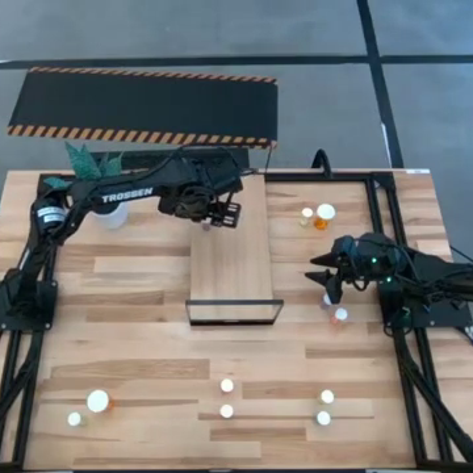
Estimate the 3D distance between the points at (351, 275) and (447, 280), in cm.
19.1
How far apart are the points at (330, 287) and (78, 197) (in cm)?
55.3
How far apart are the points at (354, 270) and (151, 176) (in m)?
0.50
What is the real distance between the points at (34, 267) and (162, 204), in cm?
30.1
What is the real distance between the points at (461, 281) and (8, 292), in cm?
93.4
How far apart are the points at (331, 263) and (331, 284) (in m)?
0.13
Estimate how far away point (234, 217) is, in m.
0.92
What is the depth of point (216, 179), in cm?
82.7
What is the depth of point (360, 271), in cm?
92.9
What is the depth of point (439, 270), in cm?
83.6
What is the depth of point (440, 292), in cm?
87.5
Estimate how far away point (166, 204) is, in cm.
95.3
